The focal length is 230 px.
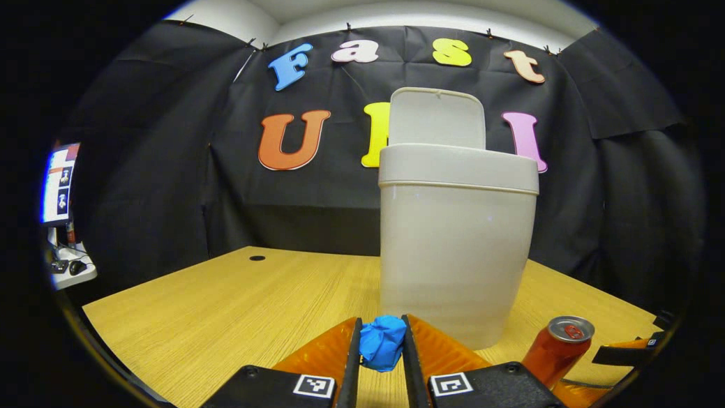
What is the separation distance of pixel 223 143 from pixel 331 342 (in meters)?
0.96

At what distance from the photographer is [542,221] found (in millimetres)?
616

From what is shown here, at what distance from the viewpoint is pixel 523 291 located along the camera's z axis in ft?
1.15

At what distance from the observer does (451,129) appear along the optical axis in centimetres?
36.4

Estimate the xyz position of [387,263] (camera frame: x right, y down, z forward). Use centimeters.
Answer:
(2.5, 6.9, 21.8)

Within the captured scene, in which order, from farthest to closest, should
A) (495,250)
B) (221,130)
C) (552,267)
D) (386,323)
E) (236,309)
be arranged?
(221,130) → (552,267) → (236,309) → (495,250) → (386,323)

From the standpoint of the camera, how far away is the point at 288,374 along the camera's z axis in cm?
5.8

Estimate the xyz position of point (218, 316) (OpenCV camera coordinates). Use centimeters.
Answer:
(-24.7, 19.9, 26.8)

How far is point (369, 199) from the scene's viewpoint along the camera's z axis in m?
0.72

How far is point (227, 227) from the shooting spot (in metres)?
0.78

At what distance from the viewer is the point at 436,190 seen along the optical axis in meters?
0.19

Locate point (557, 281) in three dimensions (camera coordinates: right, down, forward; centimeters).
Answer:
(48.2, 20.4, 36.2)

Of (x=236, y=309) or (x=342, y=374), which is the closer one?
(x=342, y=374)

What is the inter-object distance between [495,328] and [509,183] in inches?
7.83

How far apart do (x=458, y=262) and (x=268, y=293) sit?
1.215 ft

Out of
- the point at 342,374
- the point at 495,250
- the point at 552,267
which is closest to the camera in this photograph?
the point at 342,374

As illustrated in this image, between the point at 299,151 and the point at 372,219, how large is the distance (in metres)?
0.38

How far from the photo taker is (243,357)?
18.3 cm

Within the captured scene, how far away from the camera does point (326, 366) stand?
0.238ft

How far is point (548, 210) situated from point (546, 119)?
421 mm

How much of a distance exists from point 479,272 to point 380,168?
15.6 centimetres

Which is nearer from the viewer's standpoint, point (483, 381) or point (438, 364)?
point (483, 381)

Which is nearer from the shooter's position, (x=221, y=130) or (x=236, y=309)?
(x=236, y=309)
